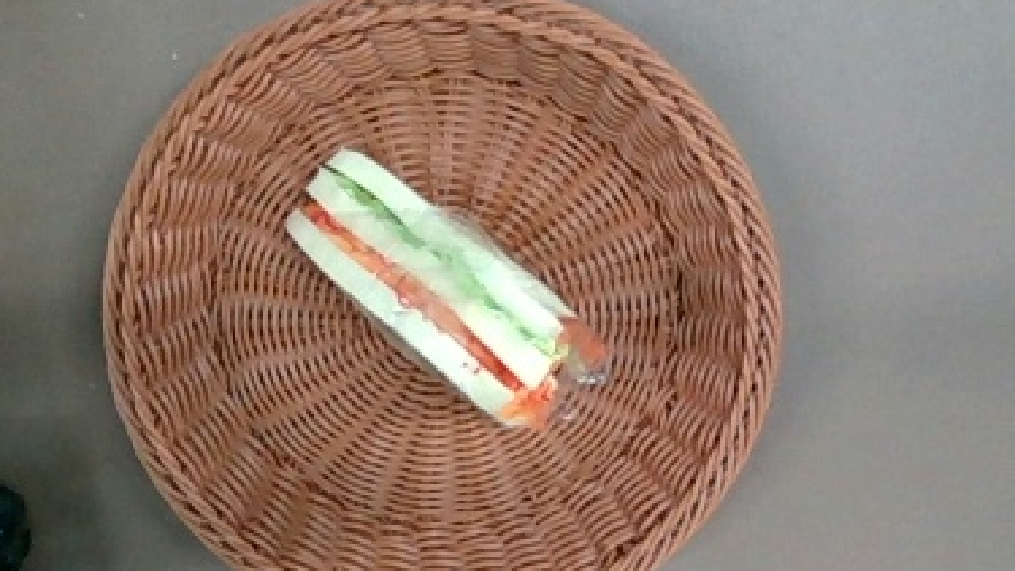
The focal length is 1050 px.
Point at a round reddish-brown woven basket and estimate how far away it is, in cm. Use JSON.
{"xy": [261, 431], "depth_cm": 50.6}
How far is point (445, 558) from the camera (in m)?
0.51
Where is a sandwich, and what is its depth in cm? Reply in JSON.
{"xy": [442, 288], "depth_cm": 40.2}
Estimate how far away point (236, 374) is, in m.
0.50
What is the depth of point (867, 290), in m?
0.51
